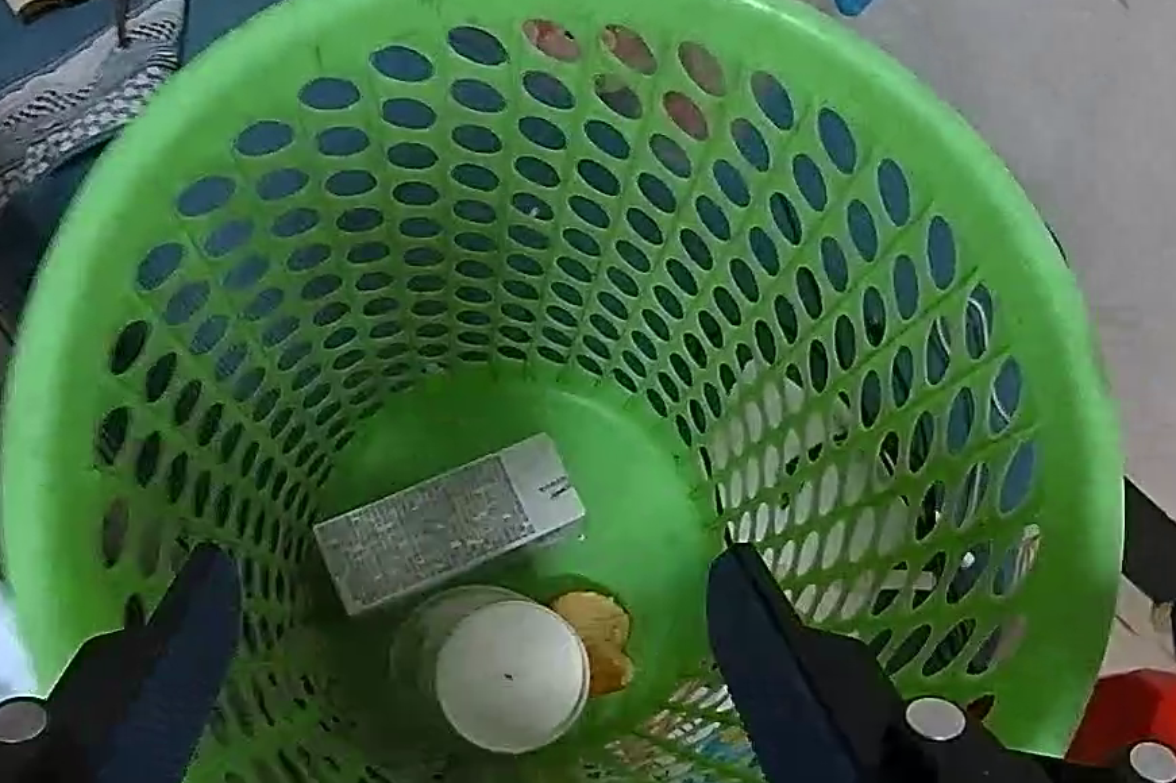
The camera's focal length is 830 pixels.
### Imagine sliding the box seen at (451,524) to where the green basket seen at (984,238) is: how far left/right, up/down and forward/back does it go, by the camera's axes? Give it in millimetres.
Right 149mm, up 102mm, back 135mm

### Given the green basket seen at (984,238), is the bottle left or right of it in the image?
Left

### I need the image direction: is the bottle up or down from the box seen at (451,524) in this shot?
Down

